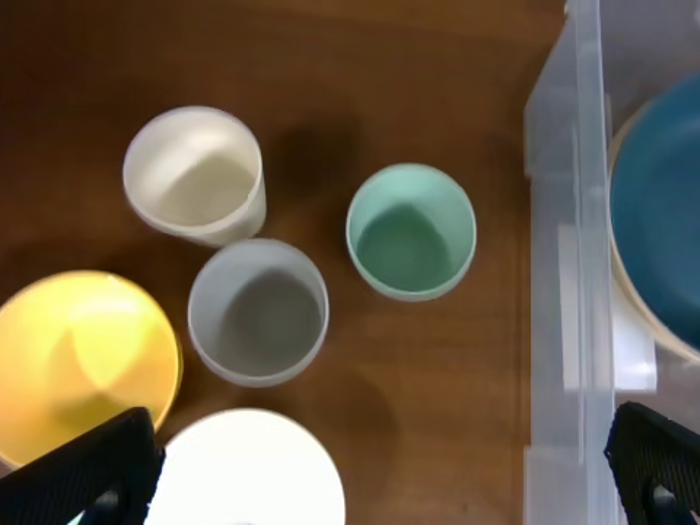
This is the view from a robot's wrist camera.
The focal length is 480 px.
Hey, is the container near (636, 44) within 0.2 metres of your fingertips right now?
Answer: no
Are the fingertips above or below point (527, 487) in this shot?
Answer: above
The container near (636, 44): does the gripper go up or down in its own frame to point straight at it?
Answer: up
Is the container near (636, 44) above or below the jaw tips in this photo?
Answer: above
